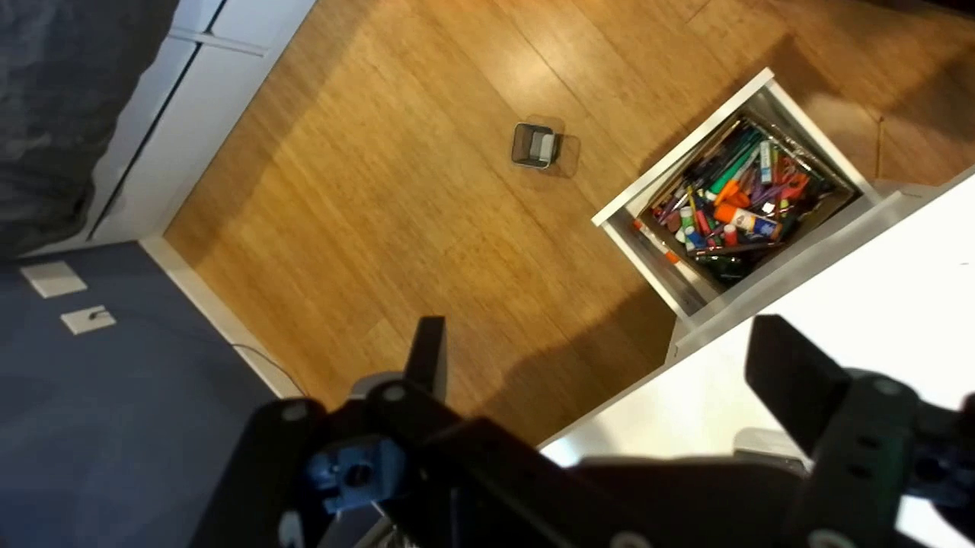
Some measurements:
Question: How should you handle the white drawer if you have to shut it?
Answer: Push its front panel in slowly and evenly, stopping if any of the contents catch.

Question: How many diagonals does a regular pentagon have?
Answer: A regular pentagon has five diagonals.

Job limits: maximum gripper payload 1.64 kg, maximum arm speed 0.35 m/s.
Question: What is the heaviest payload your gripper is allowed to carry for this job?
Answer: The maximum gripper payload for this job is 1.64 kg.

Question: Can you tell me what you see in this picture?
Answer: I'm looking down at a wooden floor with a small dark-rimmed square container on it, beside an open white drawer full of pens, markers and glue sticks, with a dark blue wall and a white surface nearby.

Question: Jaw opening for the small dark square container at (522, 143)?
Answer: 11 cm.

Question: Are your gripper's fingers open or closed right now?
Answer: Open, spread wide apart.

